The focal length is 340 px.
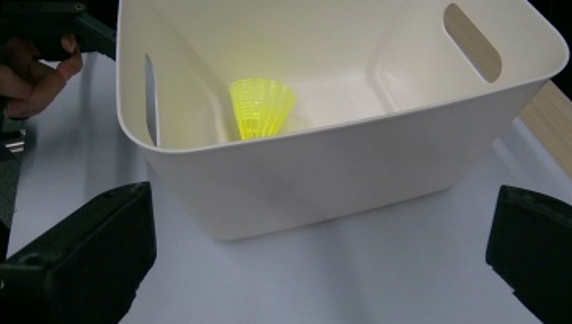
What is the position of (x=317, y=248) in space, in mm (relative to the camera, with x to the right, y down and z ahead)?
(26, 73, 286)

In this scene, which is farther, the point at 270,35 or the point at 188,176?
the point at 270,35

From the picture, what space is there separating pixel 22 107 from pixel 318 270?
272 mm

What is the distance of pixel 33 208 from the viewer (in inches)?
12.04

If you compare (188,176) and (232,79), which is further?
(232,79)

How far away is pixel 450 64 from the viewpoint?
0.30m

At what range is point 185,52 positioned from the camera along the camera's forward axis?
31.5 cm

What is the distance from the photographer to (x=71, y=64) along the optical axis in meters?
0.28

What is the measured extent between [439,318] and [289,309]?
11.4cm

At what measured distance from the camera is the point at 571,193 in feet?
1.03

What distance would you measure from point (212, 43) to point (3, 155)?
191 millimetres

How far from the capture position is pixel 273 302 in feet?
0.86

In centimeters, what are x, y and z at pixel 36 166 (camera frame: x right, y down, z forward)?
(-24.3, 0.5, 33.0)

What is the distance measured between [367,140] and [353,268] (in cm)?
13.4

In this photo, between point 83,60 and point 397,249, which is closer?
point 397,249

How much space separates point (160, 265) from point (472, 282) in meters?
0.25

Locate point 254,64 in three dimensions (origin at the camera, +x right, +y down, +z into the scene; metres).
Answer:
(-0.032, -0.101, 0.354)

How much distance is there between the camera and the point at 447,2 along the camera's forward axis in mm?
293

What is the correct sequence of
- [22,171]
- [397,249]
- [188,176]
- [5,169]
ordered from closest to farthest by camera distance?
[188,176]
[397,249]
[22,171]
[5,169]

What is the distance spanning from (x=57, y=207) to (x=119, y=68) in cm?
18.9

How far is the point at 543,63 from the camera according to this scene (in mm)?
211

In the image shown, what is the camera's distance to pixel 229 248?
0.939ft

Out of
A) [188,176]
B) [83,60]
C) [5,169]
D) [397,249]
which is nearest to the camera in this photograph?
[188,176]
